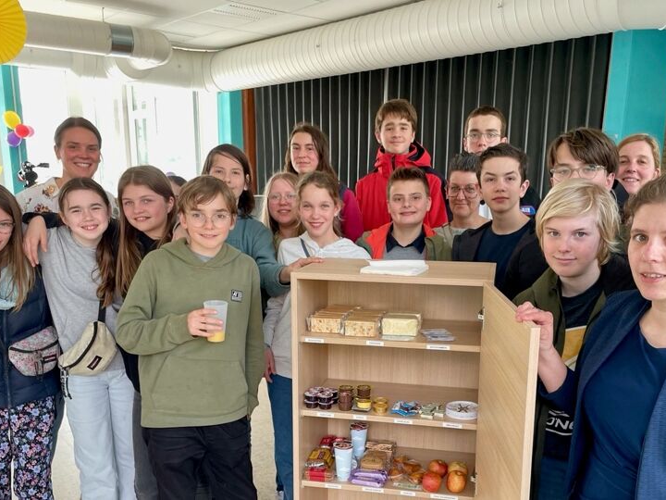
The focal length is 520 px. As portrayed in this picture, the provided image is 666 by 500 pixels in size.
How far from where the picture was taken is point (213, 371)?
1912 mm

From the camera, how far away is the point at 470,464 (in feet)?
7.09

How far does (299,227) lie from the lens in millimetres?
2559

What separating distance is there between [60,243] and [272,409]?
1142 mm

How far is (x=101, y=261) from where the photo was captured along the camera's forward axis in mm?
2164

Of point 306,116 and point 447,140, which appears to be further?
point 306,116

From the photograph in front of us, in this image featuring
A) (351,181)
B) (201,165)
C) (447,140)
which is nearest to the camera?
(447,140)

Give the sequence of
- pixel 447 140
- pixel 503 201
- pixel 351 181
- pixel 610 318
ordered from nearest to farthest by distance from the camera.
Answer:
pixel 610 318, pixel 503 201, pixel 447 140, pixel 351 181

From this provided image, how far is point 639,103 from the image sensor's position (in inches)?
188

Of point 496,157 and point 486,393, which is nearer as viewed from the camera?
point 486,393

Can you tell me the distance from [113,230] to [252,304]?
2.42 ft

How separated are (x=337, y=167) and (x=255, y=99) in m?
2.12

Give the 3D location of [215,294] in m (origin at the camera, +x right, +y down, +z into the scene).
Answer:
(-0.42, 0.16, 1.93)

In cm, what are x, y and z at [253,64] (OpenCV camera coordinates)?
(-106, -250, 712)

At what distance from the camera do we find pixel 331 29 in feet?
19.7

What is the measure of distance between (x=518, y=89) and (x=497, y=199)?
404cm

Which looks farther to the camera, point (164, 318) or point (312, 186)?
point (312, 186)

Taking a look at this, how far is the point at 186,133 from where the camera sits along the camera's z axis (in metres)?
9.26

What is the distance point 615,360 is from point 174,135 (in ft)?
30.0

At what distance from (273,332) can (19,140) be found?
263 inches

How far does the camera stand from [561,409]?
143 cm

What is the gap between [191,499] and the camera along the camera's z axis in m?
1.96

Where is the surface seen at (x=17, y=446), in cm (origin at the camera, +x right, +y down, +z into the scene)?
(-126, 79, 217)
